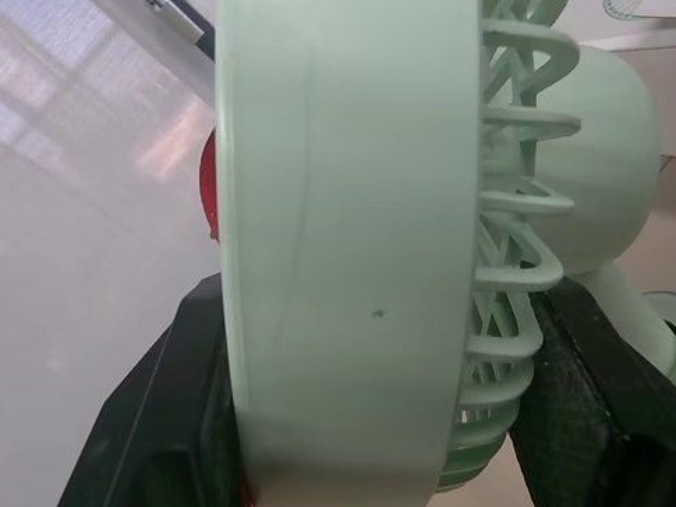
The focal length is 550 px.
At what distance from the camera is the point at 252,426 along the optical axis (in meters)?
0.06

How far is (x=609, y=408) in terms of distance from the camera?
5.9 centimetres

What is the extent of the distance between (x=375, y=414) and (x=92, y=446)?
3.0 centimetres

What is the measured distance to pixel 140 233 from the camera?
73.2 centimetres

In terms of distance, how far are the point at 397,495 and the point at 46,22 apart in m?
0.80

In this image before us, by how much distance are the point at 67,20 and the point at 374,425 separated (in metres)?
0.80

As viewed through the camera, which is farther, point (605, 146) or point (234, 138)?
point (605, 146)

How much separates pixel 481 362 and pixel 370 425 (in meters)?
0.01

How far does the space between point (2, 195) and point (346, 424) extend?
0.76 m

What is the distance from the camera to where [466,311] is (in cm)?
5.8

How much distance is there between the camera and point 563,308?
0.07 meters

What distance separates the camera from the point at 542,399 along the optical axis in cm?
7.2

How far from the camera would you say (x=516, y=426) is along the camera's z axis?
81 mm

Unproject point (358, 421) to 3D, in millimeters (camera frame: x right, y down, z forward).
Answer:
(2, 19, 62)

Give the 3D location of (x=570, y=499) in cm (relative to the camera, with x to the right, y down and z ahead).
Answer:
(2.8, 2.9, 6.5)

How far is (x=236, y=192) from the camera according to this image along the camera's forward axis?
2.15 inches

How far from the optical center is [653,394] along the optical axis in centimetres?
6.1

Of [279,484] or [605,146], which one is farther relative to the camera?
[605,146]

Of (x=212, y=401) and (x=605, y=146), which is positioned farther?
(x=605, y=146)

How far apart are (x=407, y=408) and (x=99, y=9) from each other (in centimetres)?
80.5

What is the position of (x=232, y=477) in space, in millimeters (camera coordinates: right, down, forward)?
(-12, 26, 65)
